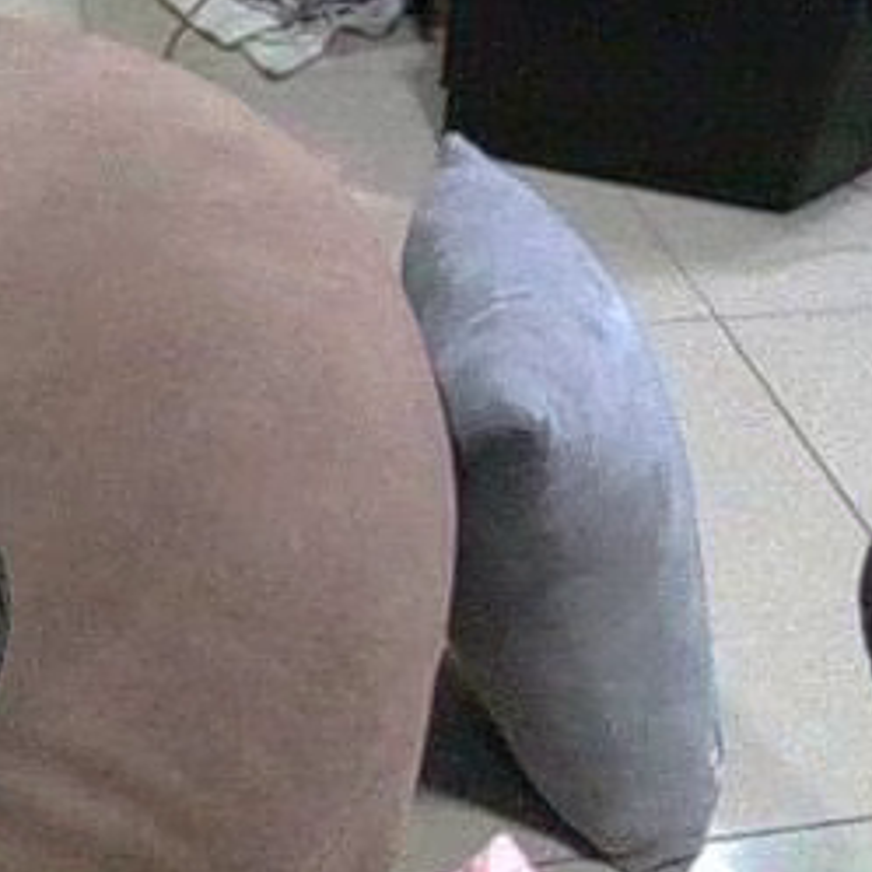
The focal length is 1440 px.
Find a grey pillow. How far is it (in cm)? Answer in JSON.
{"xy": [583, 635], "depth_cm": 75.5}
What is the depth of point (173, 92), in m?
0.80
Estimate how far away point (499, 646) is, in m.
0.78
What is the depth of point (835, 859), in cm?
88.1
